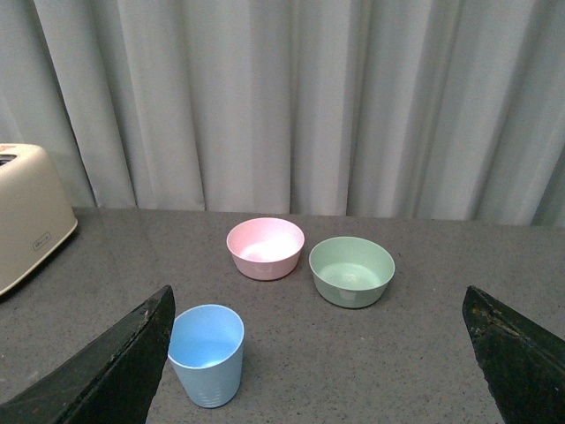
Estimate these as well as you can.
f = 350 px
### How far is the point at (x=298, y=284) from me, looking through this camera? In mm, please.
About 519 mm.

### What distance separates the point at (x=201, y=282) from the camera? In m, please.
The point at (x=201, y=282) sits about 0.526 m away.

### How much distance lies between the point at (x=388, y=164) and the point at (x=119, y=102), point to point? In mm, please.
Straight line: 503 mm.

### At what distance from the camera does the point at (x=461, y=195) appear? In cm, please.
Depth: 67.0 cm.

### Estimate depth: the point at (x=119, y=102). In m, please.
Roughly 0.625 m from the viewpoint.

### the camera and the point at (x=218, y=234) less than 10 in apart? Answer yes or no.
No

